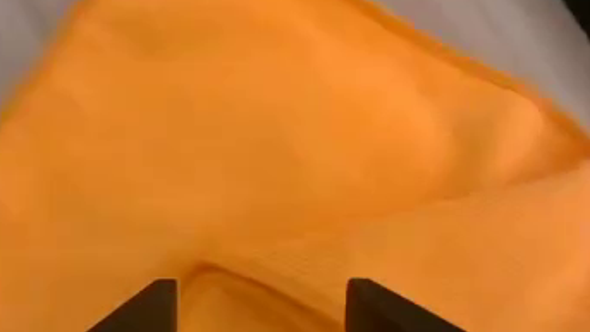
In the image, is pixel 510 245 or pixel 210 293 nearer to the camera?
pixel 210 293

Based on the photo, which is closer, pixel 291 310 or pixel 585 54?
pixel 291 310

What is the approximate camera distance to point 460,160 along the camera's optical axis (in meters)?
0.211

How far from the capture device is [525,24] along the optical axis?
0.784ft

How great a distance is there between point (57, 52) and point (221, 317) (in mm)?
103

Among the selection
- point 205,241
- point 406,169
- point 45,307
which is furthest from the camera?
point 406,169

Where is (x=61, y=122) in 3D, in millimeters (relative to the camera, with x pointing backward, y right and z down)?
(-176, -77, -14)

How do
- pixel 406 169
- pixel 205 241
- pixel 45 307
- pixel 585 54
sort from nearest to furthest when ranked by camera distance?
1. pixel 45 307
2. pixel 205 241
3. pixel 406 169
4. pixel 585 54

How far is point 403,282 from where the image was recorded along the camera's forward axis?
7.04 inches

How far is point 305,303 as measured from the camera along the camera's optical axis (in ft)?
0.559

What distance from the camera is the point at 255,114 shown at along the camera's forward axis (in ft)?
0.642

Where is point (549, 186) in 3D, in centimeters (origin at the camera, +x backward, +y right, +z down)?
(-20.4, 8.6, 0.8)

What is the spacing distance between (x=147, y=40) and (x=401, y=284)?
11.8cm

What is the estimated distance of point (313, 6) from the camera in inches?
8.35

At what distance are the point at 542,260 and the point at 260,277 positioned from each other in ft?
0.315

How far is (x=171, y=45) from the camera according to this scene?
0.636 ft

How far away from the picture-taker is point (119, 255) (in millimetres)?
169

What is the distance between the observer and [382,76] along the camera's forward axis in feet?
0.703

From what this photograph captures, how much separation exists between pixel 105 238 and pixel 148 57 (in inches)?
2.53

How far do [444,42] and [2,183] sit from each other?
168 millimetres

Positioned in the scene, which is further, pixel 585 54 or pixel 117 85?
pixel 585 54

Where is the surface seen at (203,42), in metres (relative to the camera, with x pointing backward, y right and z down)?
(-0.197, -0.033, -0.043)

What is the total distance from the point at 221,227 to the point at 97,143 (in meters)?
0.049
